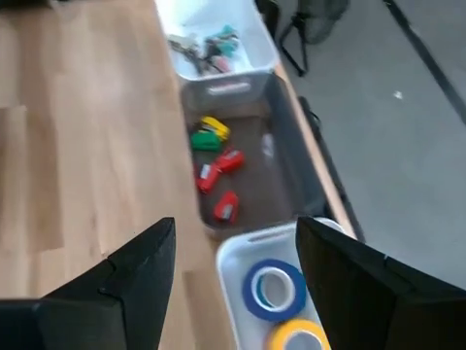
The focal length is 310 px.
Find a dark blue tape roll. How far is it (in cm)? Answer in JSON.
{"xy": [275, 316], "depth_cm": 32.9}
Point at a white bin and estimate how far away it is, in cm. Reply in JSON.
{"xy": [197, 17], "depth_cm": 53.9}
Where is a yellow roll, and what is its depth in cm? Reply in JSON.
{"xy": [296, 326], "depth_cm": 30.4}
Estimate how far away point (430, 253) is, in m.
1.305
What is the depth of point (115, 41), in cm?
52.1
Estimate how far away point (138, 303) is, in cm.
6.7
